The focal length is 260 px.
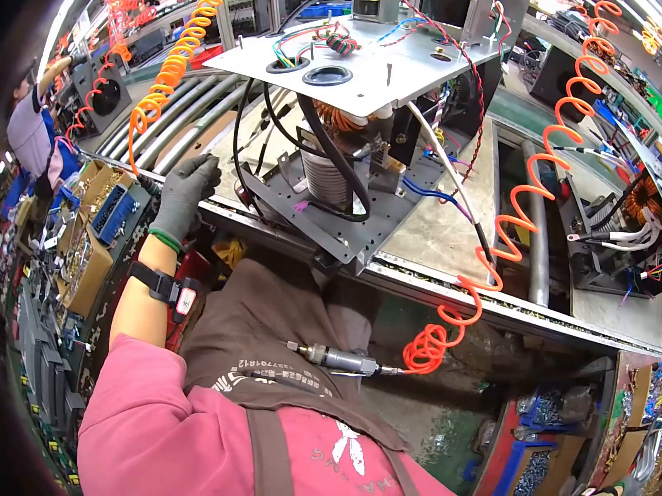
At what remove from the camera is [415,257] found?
421mm

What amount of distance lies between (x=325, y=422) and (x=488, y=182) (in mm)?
577

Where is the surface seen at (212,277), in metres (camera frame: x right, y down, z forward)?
(-0.434, 0.106, 0.852)

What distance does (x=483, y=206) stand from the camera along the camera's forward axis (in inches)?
18.19

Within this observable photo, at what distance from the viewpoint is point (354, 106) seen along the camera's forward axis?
151 millimetres

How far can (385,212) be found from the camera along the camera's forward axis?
0.45 meters

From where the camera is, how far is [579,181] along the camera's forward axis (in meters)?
0.50

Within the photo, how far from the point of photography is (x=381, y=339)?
112.9cm

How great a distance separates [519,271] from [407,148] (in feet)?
2.99

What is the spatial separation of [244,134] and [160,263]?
1.485 ft

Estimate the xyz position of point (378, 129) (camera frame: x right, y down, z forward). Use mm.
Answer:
(58, -152, 297)

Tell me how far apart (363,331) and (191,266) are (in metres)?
0.58

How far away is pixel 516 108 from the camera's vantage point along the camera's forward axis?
2.154 ft

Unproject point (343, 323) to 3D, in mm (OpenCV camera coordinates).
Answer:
(24, 157, 516)

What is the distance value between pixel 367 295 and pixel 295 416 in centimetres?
40.4

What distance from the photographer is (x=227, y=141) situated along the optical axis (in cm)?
60.0

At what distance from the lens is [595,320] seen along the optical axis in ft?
1.01
